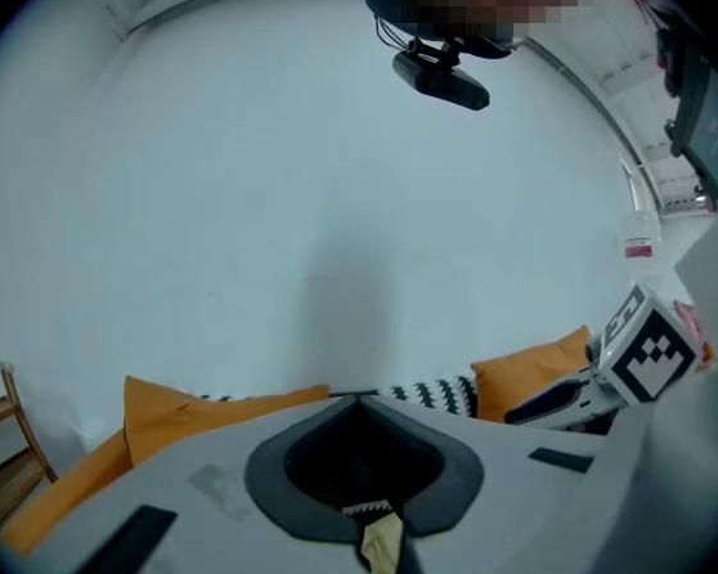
- estimated depth of pixel (x=323, y=346): 39 centimeters
- pixel (x=281, y=161) depth: 36 centimeters
- pixel (x=317, y=278) z distance from camera: 38 centimeters
- pixel (x=519, y=242) depth: 44 centimeters
- distance camera to pixel (x=306, y=232): 38 centimeters
